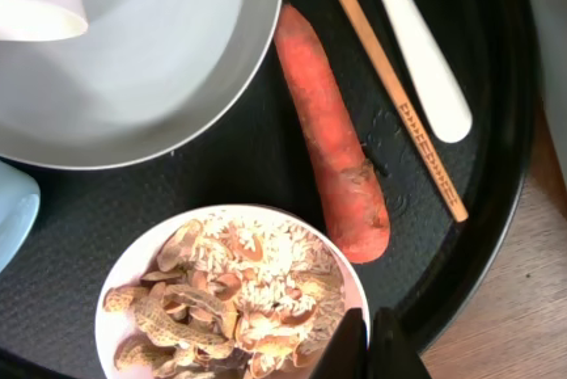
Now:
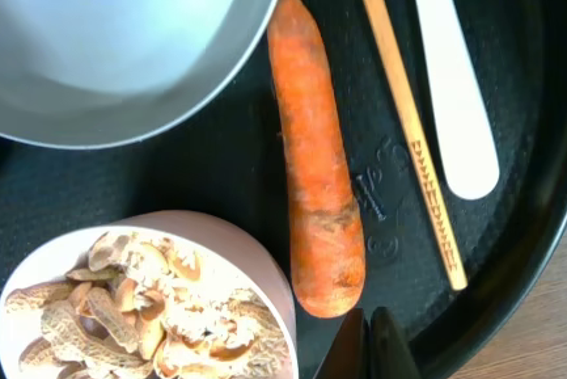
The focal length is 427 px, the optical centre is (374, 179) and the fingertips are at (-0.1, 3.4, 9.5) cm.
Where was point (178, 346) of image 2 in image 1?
[256, 317]
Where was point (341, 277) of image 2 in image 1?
[374, 220]
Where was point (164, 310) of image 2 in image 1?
[236, 290]
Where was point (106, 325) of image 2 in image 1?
[197, 304]
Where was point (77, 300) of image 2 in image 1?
[160, 295]
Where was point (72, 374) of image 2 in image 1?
[159, 368]
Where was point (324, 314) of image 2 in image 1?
[365, 257]
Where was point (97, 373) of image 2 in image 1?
[186, 358]
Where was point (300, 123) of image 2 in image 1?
[316, 102]
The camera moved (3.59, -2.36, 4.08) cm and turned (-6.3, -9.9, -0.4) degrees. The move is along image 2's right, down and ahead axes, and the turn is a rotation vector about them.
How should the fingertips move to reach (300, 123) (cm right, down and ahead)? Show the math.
Match in image 1: (316, 102)
Lens distortion: small
Without the rotation = (316, 102) rotated by (6.3, 9.9, 0.4) degrees = (390, 53)
Disparity in x = 390 - 300 = 90 px
Pixels from centre = 390 - 374 = 16 px
Depth = (focal length · move right - pixels from centre · move ahead) / disparity = (427 · 3.59 - 16 · 4.08) / 90 = (1532.93 - 65.28) / 90 = 1467.65 / 90 = 16.3 cm
Right of the camera = (x - centre x) · depth / focal length = (300 - 374) · 16.3 / 427 = -2.8 cm
Down from the camera = (y - centre y) · depth / focal length = (123 - 179) · 16.3 / 427 = -2.1 cm
From the fingertips = (right, down, depth) - fingertips = (-2.8, -2.1, 16.3) - (-0.1, 3.4, 9.5) = (-2.7, -5.5, 6.8) cm
Between the fingers? no
